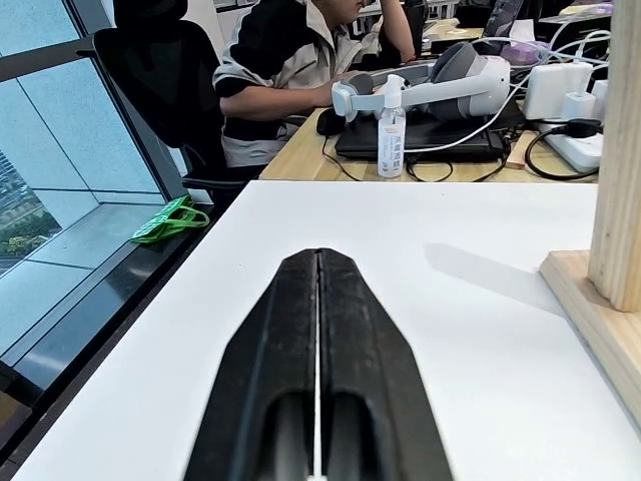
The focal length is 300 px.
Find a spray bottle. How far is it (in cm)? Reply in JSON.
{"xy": [391, 129], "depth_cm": 43.4}
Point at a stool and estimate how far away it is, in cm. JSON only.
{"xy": [612, 201], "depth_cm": 19.3}
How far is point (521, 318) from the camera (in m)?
0.26
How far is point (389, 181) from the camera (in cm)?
47.0
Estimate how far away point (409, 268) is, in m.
0.32
